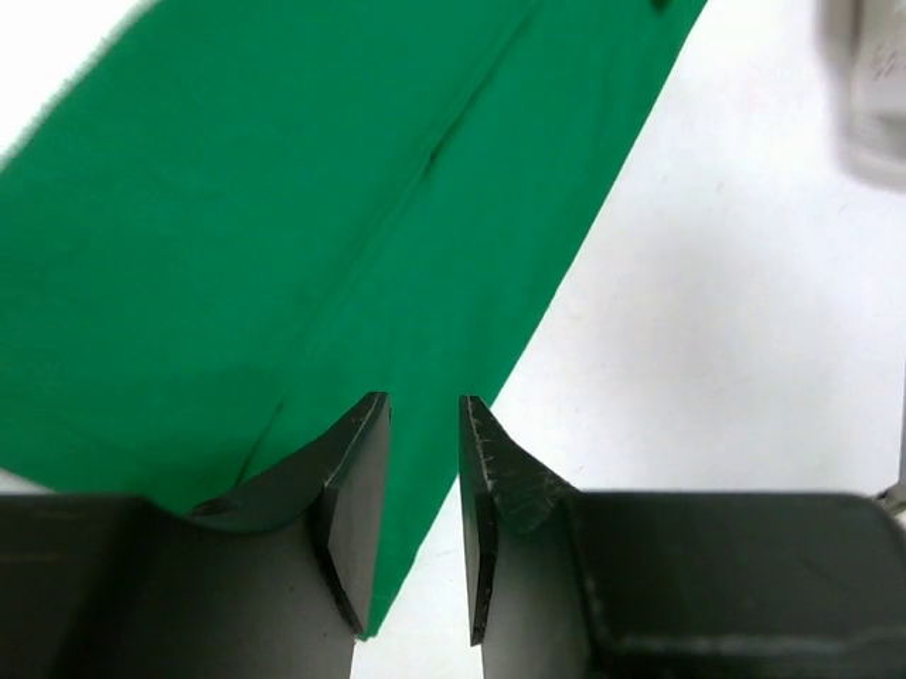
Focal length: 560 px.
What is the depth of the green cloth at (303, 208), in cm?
23.5
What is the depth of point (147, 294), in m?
0.193
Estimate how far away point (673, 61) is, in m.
0.348
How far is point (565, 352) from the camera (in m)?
0.313
